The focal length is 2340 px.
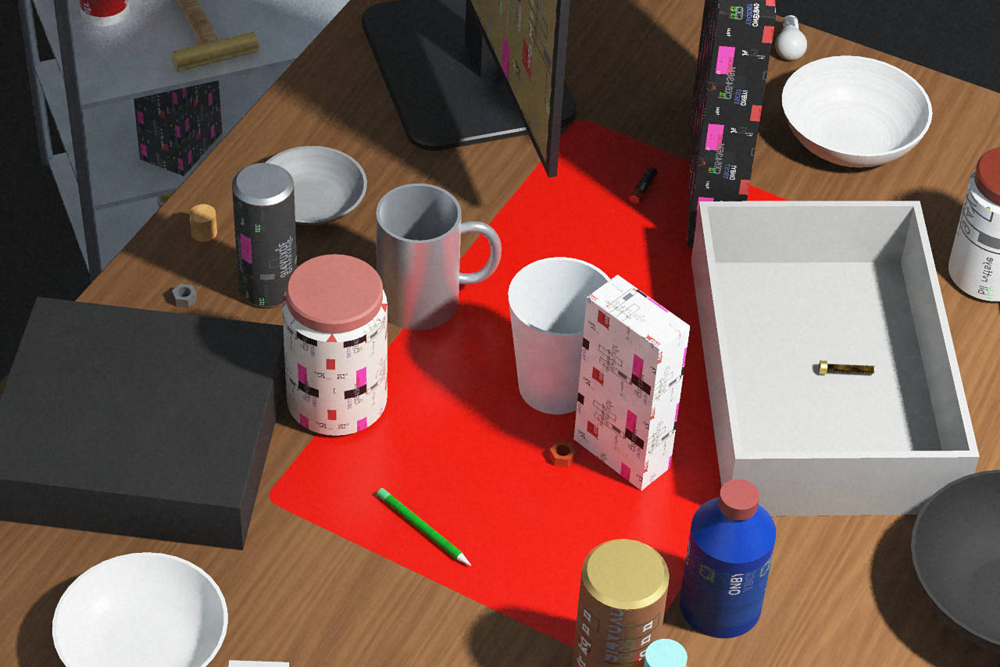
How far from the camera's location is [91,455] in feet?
6.235

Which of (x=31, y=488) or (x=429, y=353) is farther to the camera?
(x=429, y=353)

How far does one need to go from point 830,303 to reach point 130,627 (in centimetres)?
69.9

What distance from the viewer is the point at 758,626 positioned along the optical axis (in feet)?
6.160

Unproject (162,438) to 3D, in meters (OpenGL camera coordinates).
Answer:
(-0.276, -0.086, -1.916)

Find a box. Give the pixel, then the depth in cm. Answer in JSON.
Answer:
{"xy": [727, 100], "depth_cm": 203.2}

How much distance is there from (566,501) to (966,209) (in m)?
0.457

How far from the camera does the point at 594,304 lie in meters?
1.872

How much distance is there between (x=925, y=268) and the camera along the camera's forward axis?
2.064m

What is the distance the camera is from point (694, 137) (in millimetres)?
2191

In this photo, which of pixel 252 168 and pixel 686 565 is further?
pixel 252 168

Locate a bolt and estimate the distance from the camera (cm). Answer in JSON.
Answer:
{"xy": [844, 368], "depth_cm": 205.7}

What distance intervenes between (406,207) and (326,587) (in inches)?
14.50

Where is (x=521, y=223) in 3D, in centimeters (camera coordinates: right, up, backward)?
(2.0, 10.2, -218.1)

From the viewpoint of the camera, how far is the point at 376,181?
7.260ft

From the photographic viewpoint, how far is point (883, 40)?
3689 millimetres

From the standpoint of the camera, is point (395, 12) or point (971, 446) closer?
point (971, 446)

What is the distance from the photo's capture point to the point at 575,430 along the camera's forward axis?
6.542ft

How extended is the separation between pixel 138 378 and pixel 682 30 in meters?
0.730
